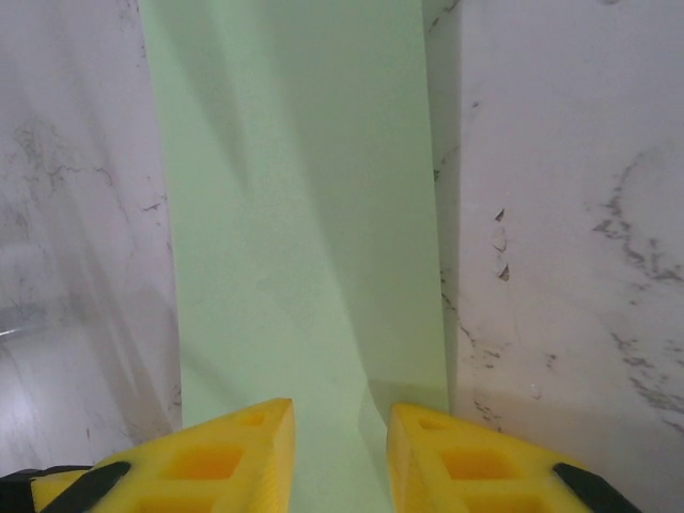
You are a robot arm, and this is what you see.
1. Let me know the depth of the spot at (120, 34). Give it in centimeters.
Looks like 15 centimeters.
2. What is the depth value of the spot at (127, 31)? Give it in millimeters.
I'd say 149 millimeters.
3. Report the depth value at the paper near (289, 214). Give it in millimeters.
107 millimeters.
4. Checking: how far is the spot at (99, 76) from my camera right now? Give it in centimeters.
Depth: 17 centimeters.
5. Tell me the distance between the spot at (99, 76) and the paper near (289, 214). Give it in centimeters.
Roughly 12 centimeters in a straight line.
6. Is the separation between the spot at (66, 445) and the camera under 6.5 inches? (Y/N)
N
